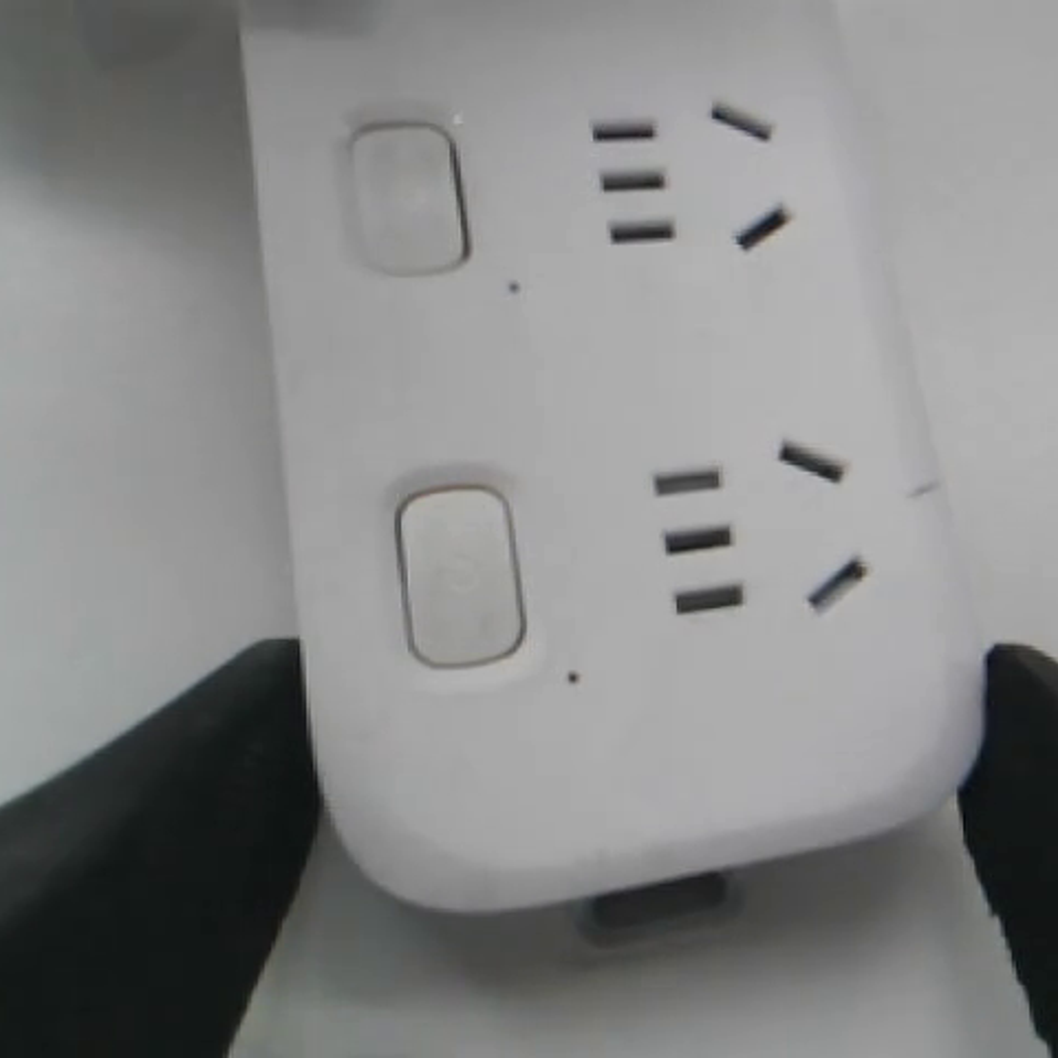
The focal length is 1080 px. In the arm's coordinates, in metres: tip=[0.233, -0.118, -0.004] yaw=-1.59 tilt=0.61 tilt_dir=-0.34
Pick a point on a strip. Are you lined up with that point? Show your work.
Strip: pixel (618, 728)
Spot straight below the gripper: (652, 769)
Error right in the image ≈ -0.009 m
Error up in the image ≈ 0.005 m
Image right, in the arm's axes = (cos(yaw), sin(yaw)) = (cos(-1.59), sin(-1.59)) = (-0.019, -1.000)
Image up, in the arm's axes = (-sin(yaw), cos(yaw)) = (1.000, -0.019)
Move = error right · image right + error up · image up = -0.009 · (-0.019, -1.000) + 0.005 · (1.000, -0.019) = (0.005, 0.009) m
New position = tip + move = (0.233, -0.118) + (0.005, 0.009) = (0.238, -0.109) m
Length of the move = √(0.005² + 0.009²) = 0.010 m
Lined up (within 0.02 m)? 0.010 < 0.02, so yes
